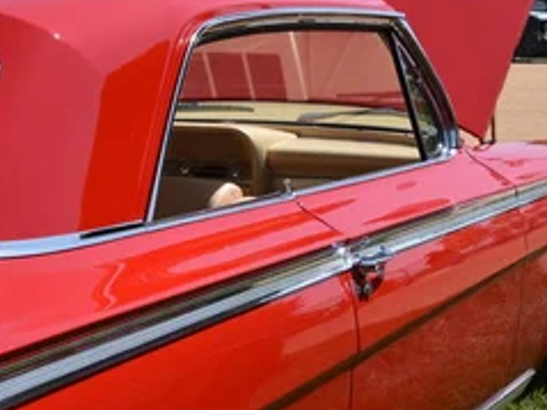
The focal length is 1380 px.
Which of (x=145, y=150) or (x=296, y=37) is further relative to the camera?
(x=296, y=37)

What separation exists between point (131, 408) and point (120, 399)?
0.10 ft

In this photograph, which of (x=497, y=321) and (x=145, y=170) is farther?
(x=497, y=321)

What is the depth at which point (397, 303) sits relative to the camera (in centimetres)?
284

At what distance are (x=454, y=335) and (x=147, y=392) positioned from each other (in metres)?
1.36

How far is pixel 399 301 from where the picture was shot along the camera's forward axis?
2850mm

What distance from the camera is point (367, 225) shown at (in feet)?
9.32

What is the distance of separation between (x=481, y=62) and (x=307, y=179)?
1.13m

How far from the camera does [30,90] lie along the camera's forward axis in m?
2.18

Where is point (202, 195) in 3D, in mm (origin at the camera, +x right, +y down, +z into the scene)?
(-141, -18, 2735)

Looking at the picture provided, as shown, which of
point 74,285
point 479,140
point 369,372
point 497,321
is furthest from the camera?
point 479,140

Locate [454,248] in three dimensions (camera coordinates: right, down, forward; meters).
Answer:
(0.42, 0.10, 3.17)

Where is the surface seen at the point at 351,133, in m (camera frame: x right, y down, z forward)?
(0.23, -0.21, 4.11)

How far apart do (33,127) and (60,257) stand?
0.22 m

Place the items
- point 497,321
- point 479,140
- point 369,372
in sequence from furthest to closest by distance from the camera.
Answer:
point 479,140, point 497,321, point 369,372

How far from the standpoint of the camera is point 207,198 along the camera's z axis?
2723 millimetres

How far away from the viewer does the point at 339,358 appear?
8.47 feet

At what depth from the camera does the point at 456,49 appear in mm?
4675

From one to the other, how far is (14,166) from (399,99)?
201 centimetres

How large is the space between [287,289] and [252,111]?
5.82ft

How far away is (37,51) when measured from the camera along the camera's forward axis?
2231mm

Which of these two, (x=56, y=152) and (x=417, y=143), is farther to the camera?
(x=417, y=143)

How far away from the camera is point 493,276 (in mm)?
3439
